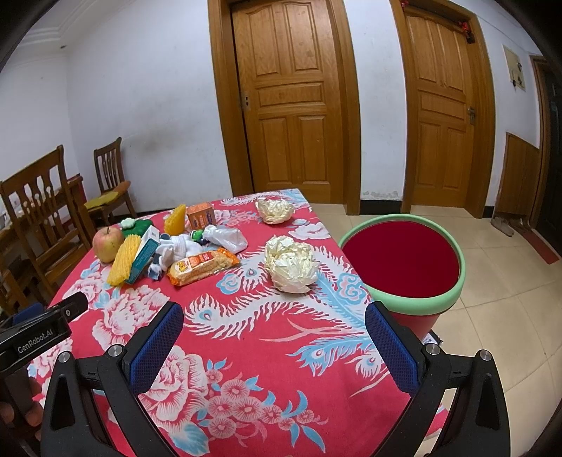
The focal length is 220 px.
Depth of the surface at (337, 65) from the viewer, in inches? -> approximately 46 inches
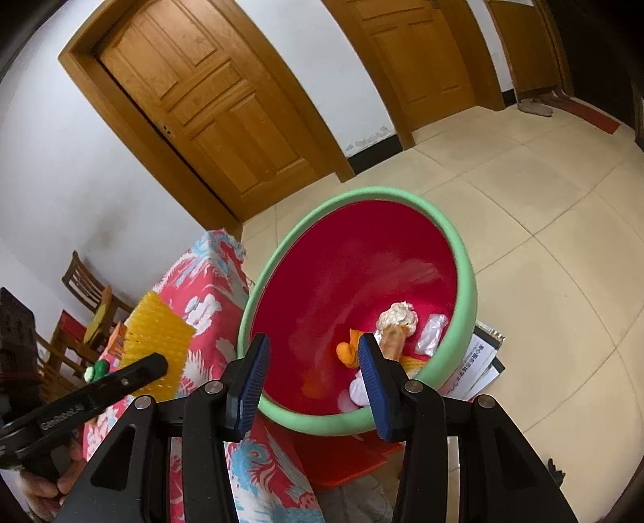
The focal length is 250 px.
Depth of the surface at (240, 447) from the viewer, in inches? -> approximately 5 inches
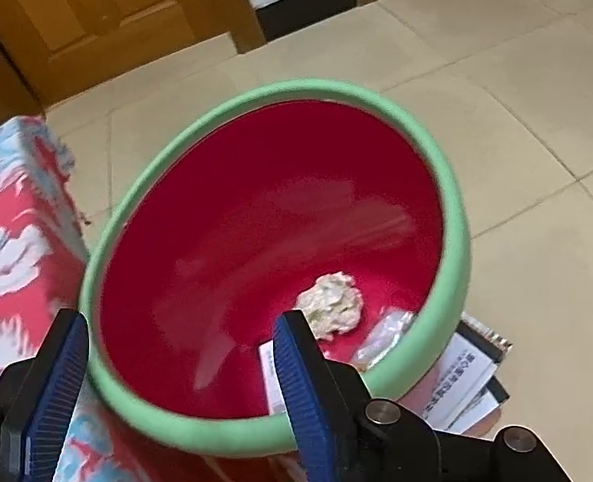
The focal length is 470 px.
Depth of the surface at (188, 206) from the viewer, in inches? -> approximately 15 inches
